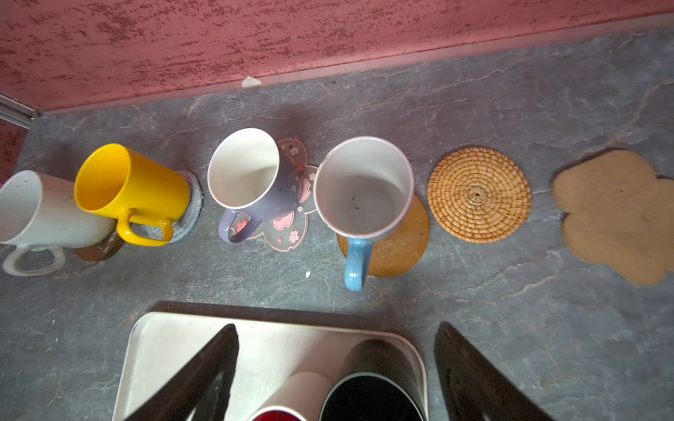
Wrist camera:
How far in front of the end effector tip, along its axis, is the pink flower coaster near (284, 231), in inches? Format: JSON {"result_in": 8.3}
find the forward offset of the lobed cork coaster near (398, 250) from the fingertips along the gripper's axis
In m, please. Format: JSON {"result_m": 0.162}
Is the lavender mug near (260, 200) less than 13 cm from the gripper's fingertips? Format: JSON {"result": false}
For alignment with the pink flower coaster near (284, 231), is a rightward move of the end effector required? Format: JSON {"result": false}
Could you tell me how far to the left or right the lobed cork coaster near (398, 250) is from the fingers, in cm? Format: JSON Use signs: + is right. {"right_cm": 7.5}
